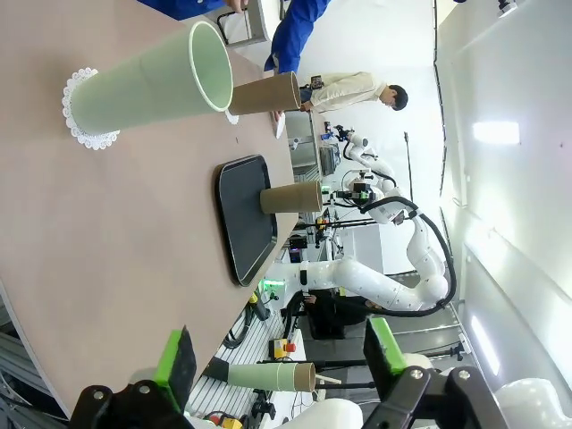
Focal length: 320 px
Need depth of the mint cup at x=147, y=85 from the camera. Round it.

24 cm

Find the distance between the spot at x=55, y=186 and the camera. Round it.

26 cm

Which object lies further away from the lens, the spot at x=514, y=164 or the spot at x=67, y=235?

The spot at x=514, y=164

